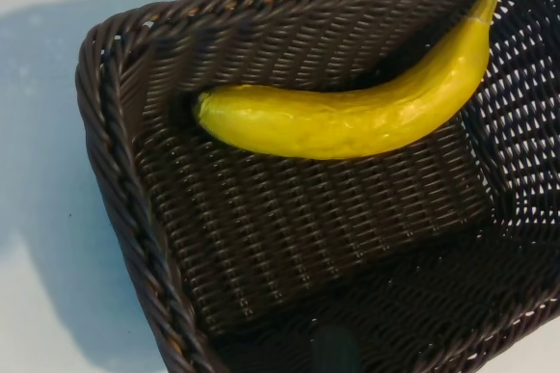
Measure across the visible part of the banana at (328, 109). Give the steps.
True span ≈ 14.4 cm
Opposite edges: (234, 146), (489, 48)
Span in pixels = √((489 − 234)² + (146 − 48)²) = 273 px
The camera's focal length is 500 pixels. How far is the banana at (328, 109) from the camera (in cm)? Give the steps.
Depth = focal length × true span / span in pixels = 500 × 14.4 / 273 = 26.4 cm
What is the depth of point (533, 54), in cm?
27.5
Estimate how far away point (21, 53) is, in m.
0.258
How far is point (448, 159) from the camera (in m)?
0.315
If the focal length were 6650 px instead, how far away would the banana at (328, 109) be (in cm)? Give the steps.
Depth = focal length × true span / span in pixels = 6650 × 14.4 / 273 = 350.8 cm
